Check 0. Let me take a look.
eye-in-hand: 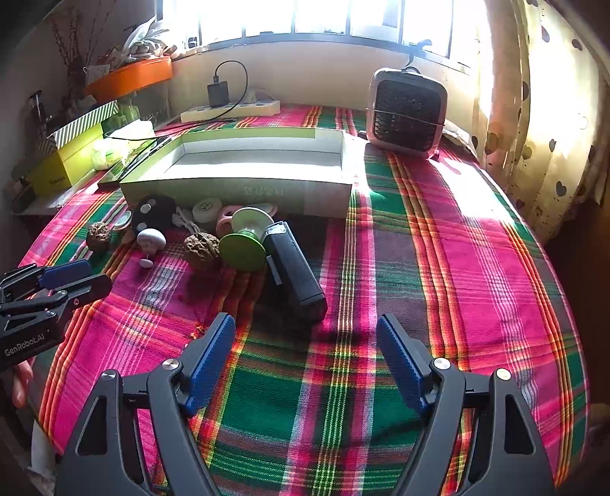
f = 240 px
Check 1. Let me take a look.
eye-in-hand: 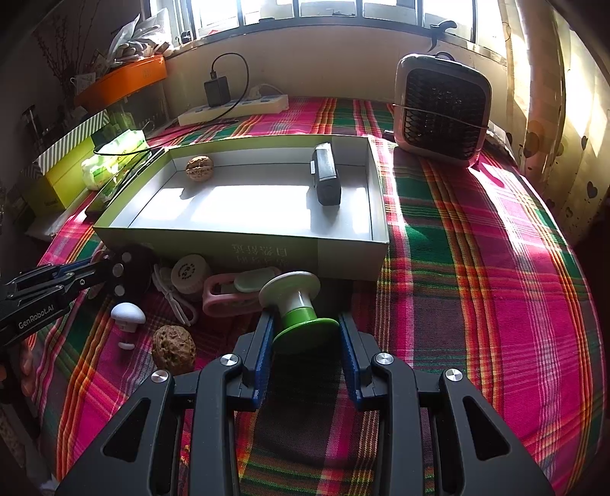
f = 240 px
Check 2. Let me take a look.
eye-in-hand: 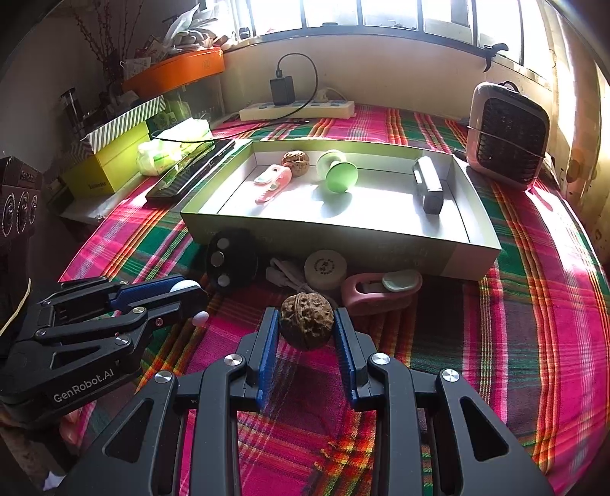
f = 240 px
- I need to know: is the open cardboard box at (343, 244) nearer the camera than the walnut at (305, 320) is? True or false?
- false
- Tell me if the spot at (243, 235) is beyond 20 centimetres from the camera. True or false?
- false
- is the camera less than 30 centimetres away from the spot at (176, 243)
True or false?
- true
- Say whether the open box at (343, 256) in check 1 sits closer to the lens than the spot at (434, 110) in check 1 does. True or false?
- true
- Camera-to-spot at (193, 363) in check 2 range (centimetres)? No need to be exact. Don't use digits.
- thirteen centimetres
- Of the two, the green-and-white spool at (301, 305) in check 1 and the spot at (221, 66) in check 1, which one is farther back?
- the spot at (221, 66) in check 1
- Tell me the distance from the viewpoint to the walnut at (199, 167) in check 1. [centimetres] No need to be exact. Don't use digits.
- twenty-two centimetres
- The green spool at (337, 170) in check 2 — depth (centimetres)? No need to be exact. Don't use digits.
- twenty-one centimetres
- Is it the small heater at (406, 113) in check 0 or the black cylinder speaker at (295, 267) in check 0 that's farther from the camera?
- the small heater
